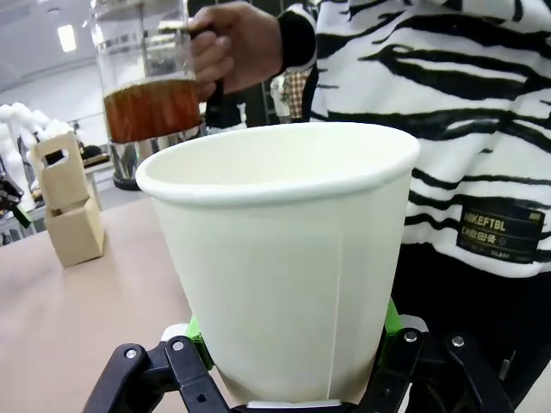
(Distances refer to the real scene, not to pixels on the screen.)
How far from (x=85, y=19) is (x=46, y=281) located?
3.977 meters

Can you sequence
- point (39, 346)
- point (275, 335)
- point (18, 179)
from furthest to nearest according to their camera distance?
point (18, 179) → point (39, 346) → point (275, 335)

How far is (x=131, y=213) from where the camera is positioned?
2.291ft

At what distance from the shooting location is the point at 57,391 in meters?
0.207

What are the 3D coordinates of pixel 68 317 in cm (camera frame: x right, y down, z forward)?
(-26.4, 13.2, 32.2)

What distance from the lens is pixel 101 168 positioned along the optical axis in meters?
1.860

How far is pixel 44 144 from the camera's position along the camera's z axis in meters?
0.465

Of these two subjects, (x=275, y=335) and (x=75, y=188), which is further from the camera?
(x=75, y=188)

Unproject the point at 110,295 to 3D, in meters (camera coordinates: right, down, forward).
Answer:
(-0.220, 0.109, 0.367)

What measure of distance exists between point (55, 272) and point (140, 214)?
0.269 m

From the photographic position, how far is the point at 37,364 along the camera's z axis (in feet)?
0.780

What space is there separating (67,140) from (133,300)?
1.161 ft

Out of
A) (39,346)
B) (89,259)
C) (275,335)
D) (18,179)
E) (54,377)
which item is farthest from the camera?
(18,179)

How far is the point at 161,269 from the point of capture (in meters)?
0.421

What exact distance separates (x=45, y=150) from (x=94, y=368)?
43.7 cm

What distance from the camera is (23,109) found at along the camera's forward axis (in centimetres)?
154.2

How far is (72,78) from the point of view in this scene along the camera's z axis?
15.742 feet

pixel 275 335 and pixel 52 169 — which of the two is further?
pixel 52 169

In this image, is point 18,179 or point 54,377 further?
point 18,179

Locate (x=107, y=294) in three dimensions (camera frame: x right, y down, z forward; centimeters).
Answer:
(-22.6, 10.9, 36.9)

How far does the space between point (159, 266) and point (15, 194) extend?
0.938 ft

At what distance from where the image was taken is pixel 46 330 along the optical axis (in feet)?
0.966

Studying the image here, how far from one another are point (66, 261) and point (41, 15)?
3504 millimetres
